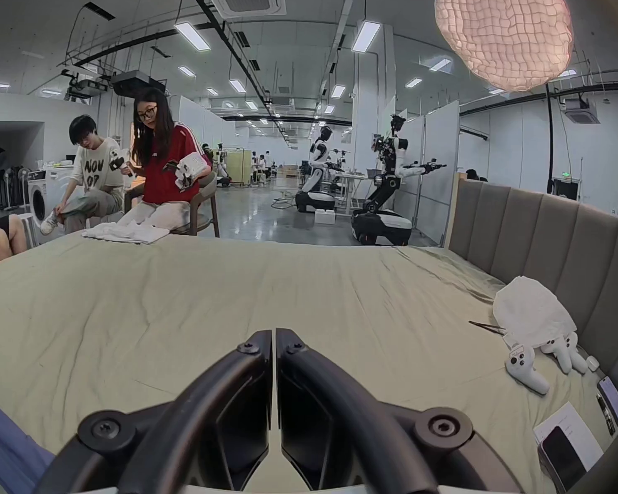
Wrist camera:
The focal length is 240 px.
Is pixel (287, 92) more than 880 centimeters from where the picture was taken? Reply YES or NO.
NO.
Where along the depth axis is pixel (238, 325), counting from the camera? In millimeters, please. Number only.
458
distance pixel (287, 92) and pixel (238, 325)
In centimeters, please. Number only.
823.7
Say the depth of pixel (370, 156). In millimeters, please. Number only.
5446
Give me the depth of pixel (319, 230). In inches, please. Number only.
122.4
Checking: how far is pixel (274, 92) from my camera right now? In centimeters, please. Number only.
677.1
